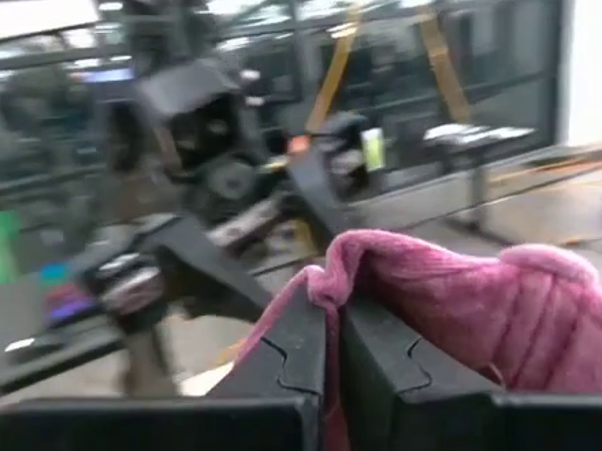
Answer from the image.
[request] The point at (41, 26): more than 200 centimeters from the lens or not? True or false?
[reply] true
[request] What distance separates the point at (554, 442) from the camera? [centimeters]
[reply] 3.7
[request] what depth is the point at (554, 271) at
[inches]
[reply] 3.4
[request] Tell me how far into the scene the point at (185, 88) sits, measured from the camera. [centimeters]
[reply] 23.3
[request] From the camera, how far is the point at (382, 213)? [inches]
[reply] 154.6
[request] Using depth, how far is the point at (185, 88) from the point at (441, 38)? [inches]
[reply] 168.7
